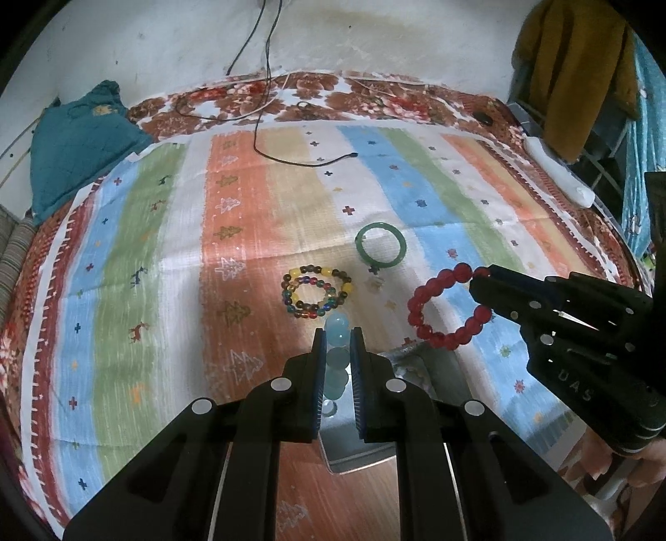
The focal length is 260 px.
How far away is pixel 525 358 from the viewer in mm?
288

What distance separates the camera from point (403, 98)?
75.0cm

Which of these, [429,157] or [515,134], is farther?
[515,134]

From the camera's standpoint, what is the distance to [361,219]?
1.308 feet

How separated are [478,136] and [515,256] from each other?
631 mm

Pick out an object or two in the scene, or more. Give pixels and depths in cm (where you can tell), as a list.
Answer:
- metal box [357, 453]: 21.3 cm
- striped patterned cloth [175, 258]: 30.8 cm
- multicoloured bead bracelet [317, 291]
- pale blue bead bracelet [337, 357]
- black cable [291, 164]
- teal garment [79, 137]

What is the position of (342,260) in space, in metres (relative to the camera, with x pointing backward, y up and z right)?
(-0.350, 0.019, 0.007)

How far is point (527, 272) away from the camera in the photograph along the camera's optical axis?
0.39 meters

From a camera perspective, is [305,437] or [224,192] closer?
[305,437]

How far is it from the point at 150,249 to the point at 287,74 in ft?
2.56

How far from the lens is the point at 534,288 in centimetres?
12.1

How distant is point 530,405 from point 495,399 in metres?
0.07

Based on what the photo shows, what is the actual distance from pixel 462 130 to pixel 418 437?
3.311 feet

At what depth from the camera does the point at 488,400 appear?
24.9 centimetres

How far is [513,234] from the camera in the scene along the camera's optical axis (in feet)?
1.47

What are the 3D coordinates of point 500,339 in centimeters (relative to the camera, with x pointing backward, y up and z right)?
(-30.3, -9.2, 23.3)

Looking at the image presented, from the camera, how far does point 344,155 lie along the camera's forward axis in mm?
506

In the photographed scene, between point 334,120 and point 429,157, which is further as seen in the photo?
point 334,120
